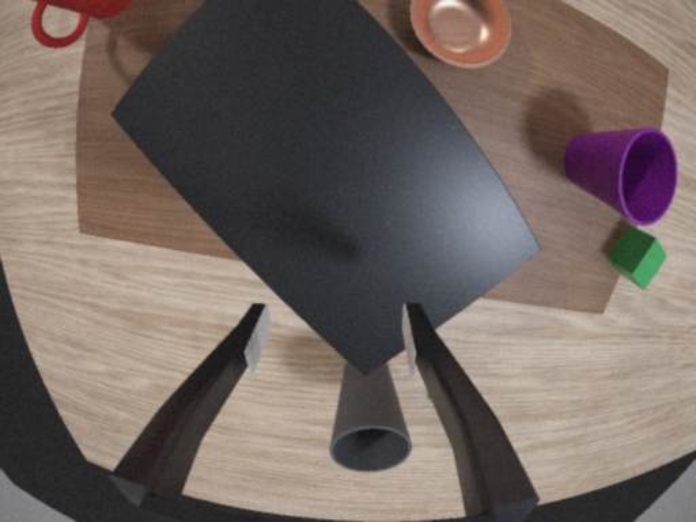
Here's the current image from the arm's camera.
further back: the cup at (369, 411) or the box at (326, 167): the cup
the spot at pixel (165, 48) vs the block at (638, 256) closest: the spot at pixel (165, 48)
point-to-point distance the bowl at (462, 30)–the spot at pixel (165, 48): 218 mm
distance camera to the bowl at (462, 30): 219 mm
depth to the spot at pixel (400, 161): 174 mm
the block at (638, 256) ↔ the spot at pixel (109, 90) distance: 538 mm
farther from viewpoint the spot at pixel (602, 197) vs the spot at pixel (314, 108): the spot at pixel (602, 197)
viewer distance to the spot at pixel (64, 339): 348 mm
